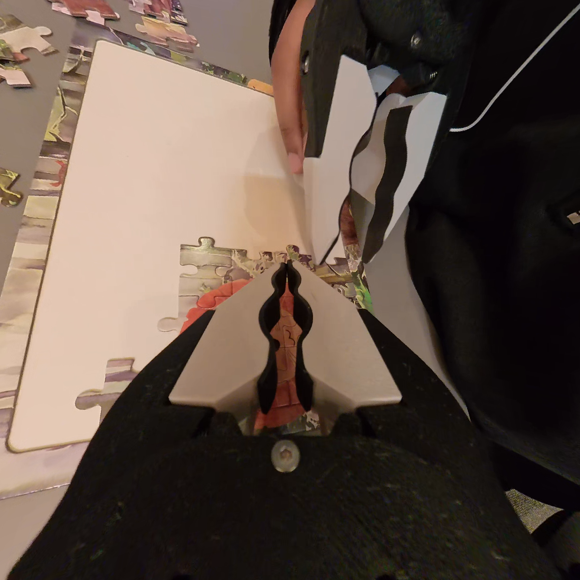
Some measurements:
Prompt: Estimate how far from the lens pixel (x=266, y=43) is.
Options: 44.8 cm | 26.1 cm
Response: 26.1 cm

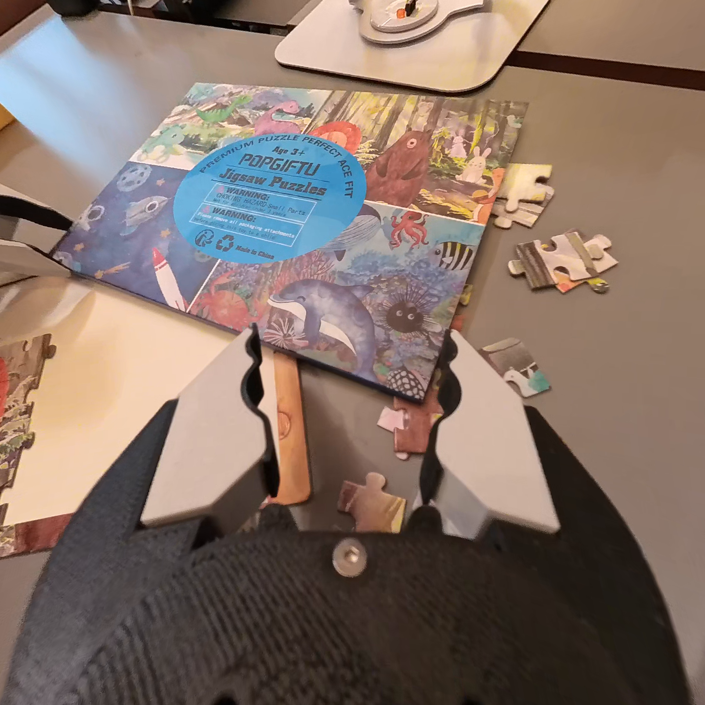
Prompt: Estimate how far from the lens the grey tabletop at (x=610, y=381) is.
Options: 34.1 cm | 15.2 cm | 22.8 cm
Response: 15.2 cm

